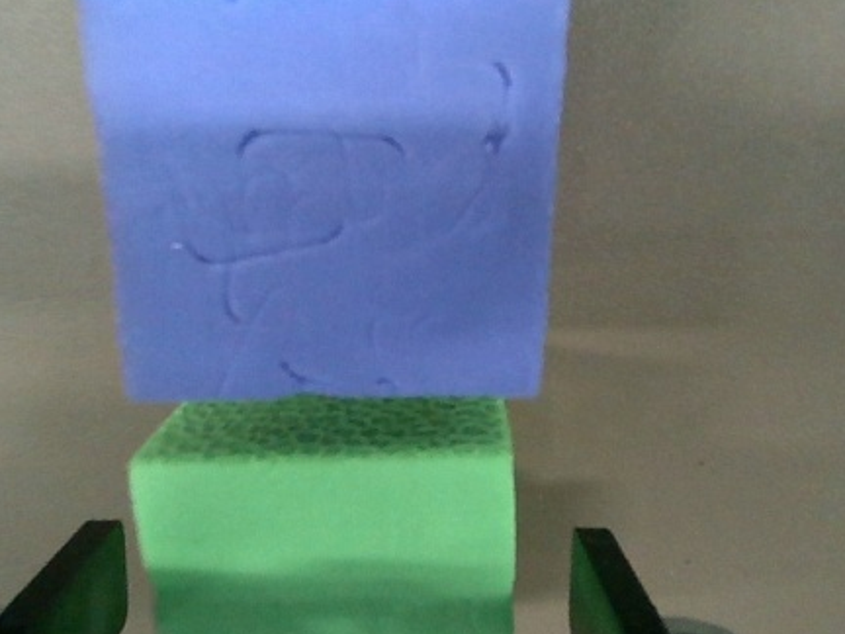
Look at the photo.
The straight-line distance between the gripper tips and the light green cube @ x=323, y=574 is 4.8 cm.
